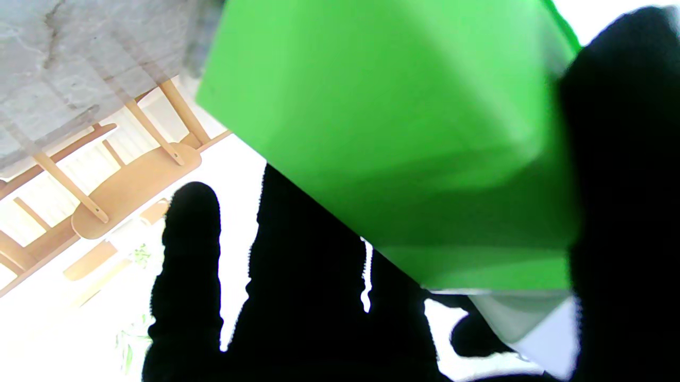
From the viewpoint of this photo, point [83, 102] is 0.311 m away.
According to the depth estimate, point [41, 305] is 0.343 m from the camera.
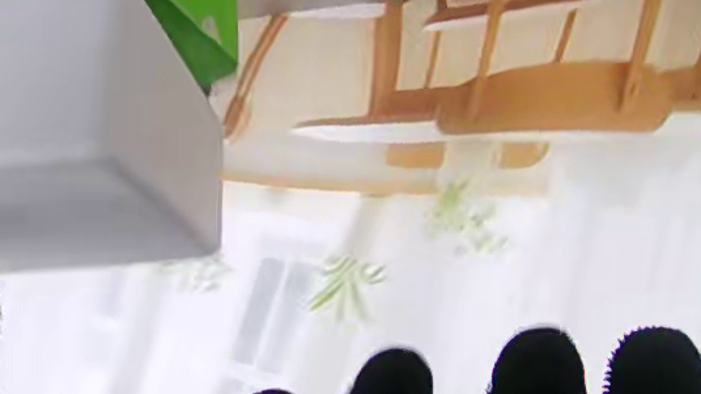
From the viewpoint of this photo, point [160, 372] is 0.655 m away.
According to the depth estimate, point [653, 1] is 0.505 m from the camera.
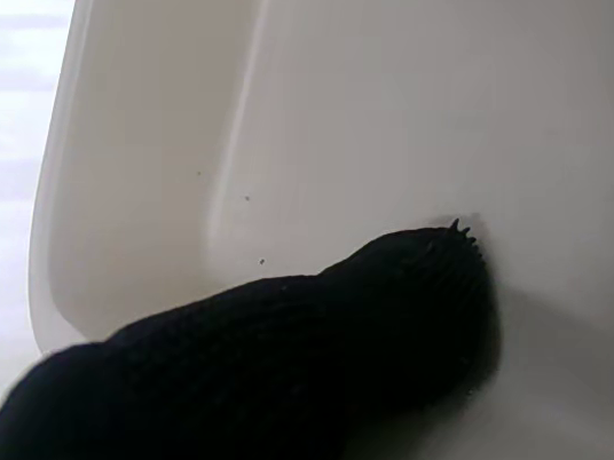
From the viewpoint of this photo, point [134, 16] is 0.175 m away.
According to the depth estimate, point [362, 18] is 0.143 m from the camera.
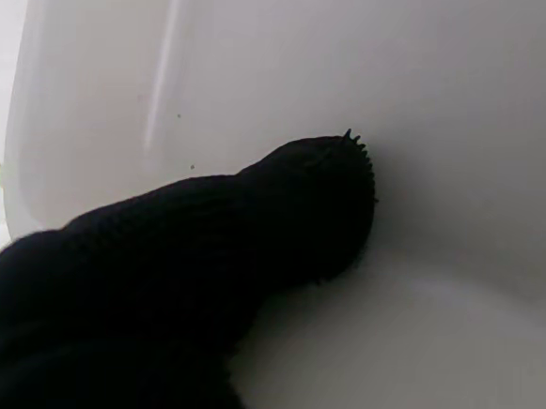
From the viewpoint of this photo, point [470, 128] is 0.090 m away.
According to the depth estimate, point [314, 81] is 0.121 m from the camera.
